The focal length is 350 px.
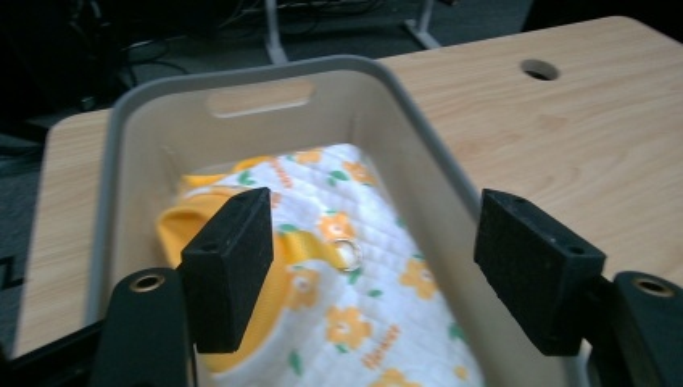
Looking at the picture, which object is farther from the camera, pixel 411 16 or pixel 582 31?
pixel 411 16

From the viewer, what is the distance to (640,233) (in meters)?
0.290

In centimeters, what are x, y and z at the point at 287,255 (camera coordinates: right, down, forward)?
(-3.1, 3.5, 20.0)

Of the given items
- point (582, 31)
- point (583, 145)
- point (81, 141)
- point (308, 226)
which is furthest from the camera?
point (582, 31)

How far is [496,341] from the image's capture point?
0.192 m

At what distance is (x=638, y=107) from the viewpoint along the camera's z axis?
40.1 centimetres

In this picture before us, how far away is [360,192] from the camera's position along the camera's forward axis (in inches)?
9.86

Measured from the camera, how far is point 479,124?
368 mm

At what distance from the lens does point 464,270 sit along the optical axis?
212mm

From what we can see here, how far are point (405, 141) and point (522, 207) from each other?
0.174 metres

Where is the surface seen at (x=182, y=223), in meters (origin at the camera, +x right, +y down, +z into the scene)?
(-0.097, 0.018, 0.213)

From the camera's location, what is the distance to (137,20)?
1.480 metres

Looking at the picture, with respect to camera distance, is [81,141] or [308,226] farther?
[81,141]

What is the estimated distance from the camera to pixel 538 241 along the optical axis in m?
0.073

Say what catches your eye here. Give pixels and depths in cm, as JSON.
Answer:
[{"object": "small metal snap", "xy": [347, 252], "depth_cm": 23.9}, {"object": "thick yellow hem", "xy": [173, 231], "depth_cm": 21.2}, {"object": "quilted garment", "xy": [355, 282], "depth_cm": 22.6}]

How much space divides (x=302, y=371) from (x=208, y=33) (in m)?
1.564

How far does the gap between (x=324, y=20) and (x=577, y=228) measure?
1.833 metres

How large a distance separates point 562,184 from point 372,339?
24.1 centimetres
